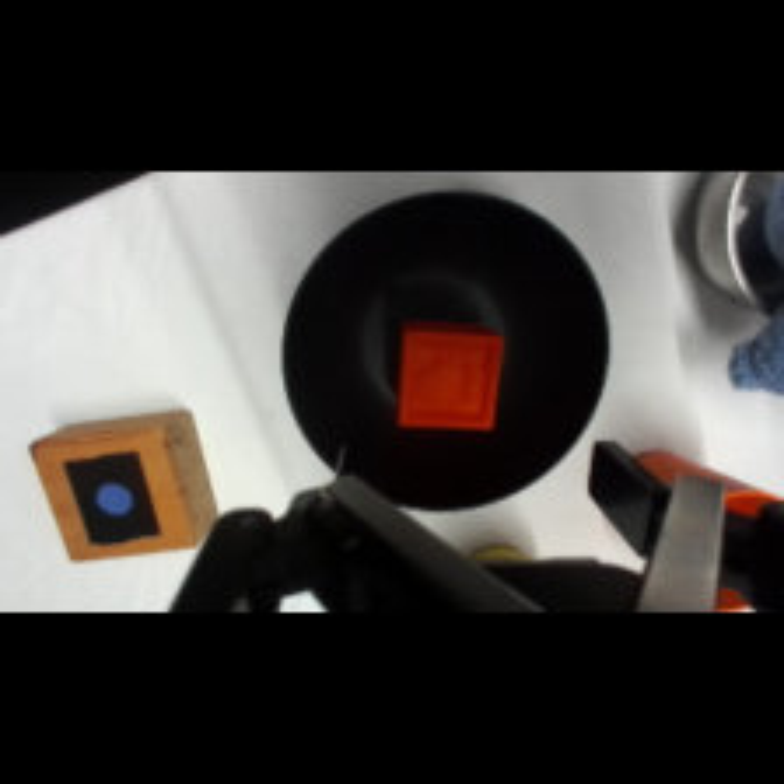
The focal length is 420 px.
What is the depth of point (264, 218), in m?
0.265
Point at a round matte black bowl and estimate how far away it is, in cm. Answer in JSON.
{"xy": [498, 264], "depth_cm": 25.6}
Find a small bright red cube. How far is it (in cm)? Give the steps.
Location: (449, 372)
Endpoints: (405, 375), (499, 380)
Size in the image = √((499 - 405)² + (380 - 375)²) = 94 px
Physical size ≈ 4.9 cm
Depth = focal length × physical size / size in the image = 420 × 4.9 / 94 = 21.9 cm
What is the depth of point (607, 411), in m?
0.300
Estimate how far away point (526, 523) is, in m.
0.324
